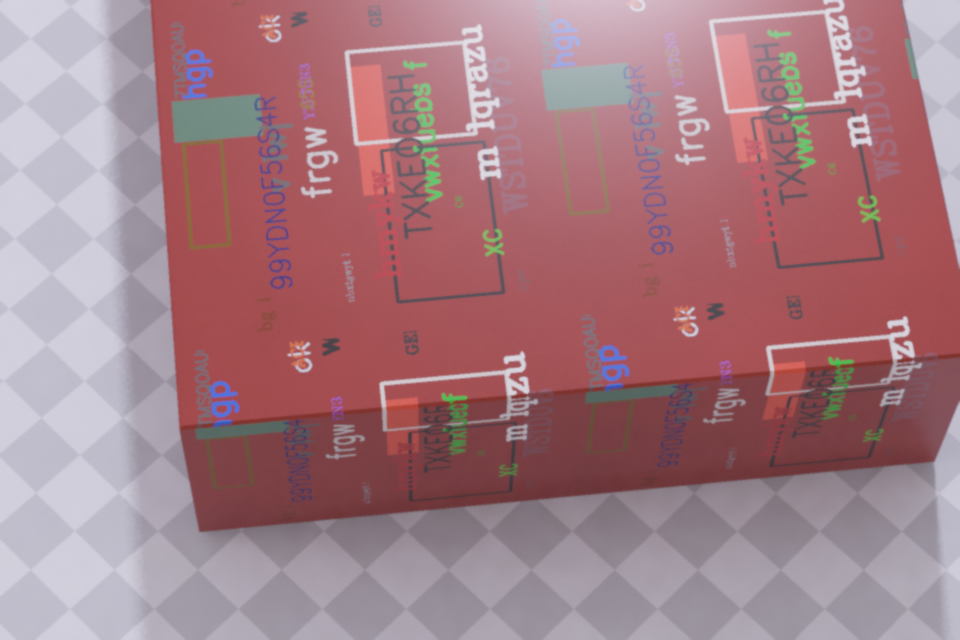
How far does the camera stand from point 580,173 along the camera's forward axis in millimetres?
696

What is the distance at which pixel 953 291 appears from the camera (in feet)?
2.24

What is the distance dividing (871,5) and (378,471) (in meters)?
0.18

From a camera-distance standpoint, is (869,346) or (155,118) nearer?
(869,346)

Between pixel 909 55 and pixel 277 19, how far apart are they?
16.5 cm

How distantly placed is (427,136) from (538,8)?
1.91 inches

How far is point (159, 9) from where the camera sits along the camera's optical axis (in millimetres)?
716

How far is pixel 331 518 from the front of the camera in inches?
28.44

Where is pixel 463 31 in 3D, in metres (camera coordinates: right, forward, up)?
(-0.004, 0.714, 0.075)

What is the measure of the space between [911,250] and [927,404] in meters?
0.04

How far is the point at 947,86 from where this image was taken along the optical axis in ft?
2.58

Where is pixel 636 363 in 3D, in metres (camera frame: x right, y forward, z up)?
(0.038, 0.672, -0.011)

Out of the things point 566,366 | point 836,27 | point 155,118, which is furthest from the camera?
point 155,118

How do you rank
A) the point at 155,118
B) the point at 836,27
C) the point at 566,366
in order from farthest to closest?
the point at 155,118, the point at 836,27, the point at 566,366

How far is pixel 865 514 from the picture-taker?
0.73m

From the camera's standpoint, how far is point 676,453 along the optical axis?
0.71 meters

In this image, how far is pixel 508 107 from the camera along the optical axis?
2.310 feet

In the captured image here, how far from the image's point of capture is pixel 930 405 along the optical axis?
70.0 centimetres

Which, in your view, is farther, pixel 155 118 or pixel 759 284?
pixel 155 118

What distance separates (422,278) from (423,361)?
0.075 ft

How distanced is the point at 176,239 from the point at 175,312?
20 mm

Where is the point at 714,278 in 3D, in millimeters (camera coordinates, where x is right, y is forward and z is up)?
(58, 683, 10)
